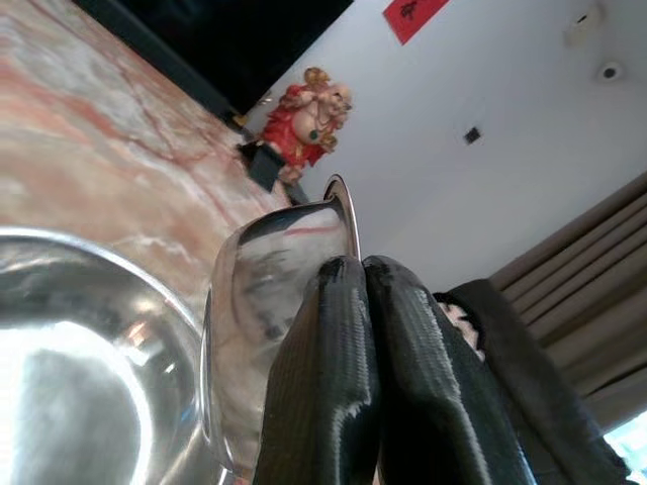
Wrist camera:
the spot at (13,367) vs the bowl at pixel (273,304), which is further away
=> spot at (13,367)
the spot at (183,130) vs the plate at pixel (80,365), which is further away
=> spot at (183,130)
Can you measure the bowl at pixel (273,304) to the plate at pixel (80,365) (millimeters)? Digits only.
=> 146
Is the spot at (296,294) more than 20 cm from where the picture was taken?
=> Nope
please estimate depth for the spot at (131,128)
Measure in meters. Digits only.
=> 0.487
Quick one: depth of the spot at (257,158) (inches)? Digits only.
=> 30.4
